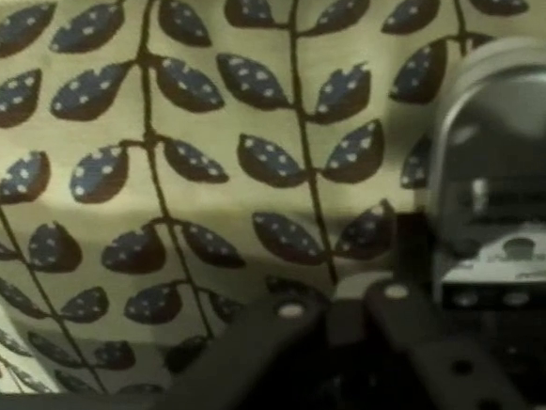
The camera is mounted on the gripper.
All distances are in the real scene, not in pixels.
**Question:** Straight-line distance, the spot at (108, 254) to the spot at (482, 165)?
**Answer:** Best guess: 10.6 centimeters.

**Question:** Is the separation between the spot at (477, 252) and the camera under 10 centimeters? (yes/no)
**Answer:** No.

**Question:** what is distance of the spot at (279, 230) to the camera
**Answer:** 18.3 centimeters from the camera.

